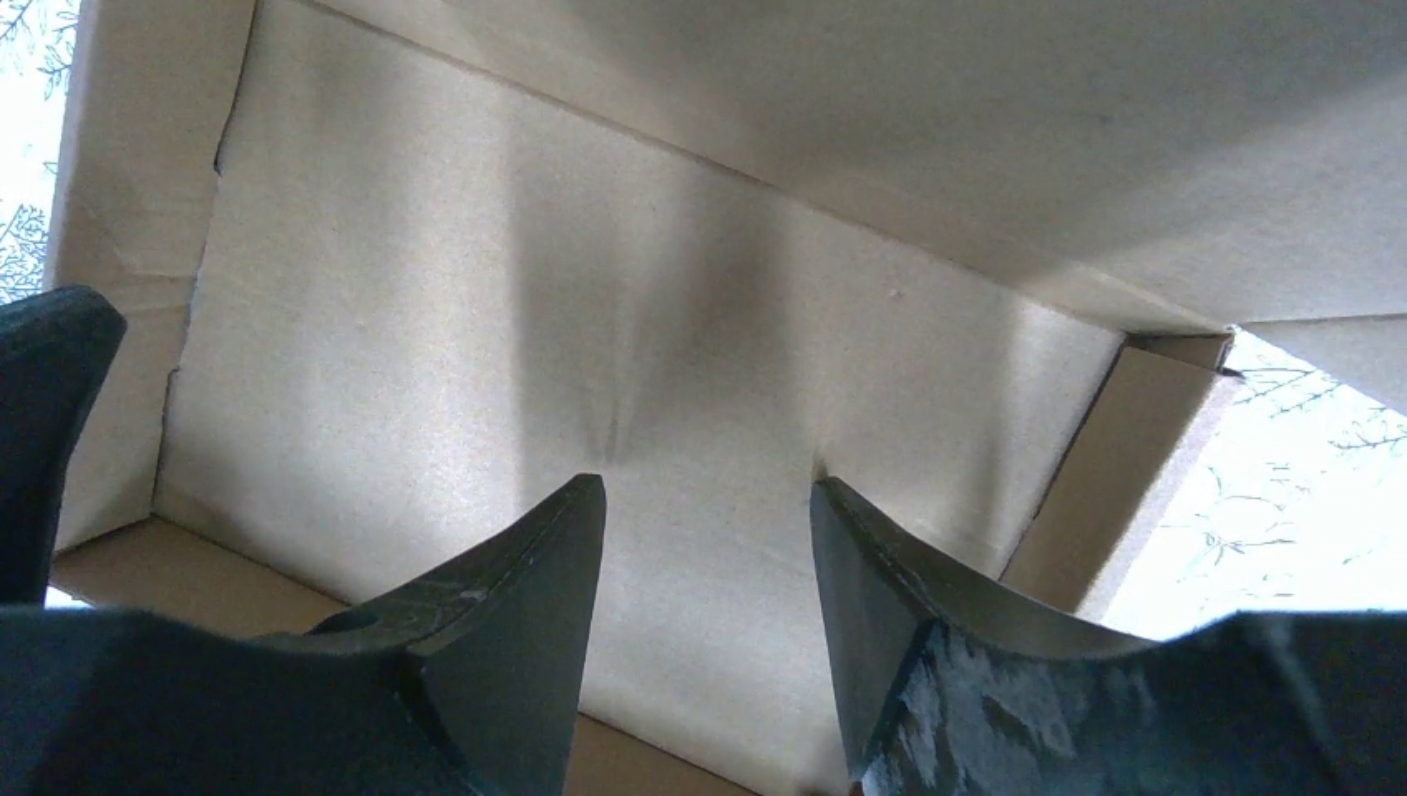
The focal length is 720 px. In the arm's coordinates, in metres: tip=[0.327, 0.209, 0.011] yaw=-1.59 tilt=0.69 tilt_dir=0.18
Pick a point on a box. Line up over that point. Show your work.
Box: pixel (710, 249)
Going straight down, the gripper lands at: (713, 482)
Offset right in the image: about 0.000 m
Offset up in the image: about 0.050 m
Image right, in the arm's axes = (cos(yaw), sin(yaw)) = (cos(-1.59), sin(-1.59)) = (-0.019, -1.000)
Image up, in the arm's axes = (-sin(yaw), cos(yaw)) = (1.000, -0.019)
Move = offset right * image right + offset up * image up = 0.000 * (-0.019, -1.000) + 0.050 * (1.000, -0.019) = (0.050, -0.001) m
New position = tip + move = (0.327, 0.209) + (0.050, -0.001) = (0.377, 0.208) m
Length of the move = sqrt(0.050^2 + (-0.001)^2) = 0.050 m
Lined up already (within 0.02 m)? 0.050 >= 0.02, so no
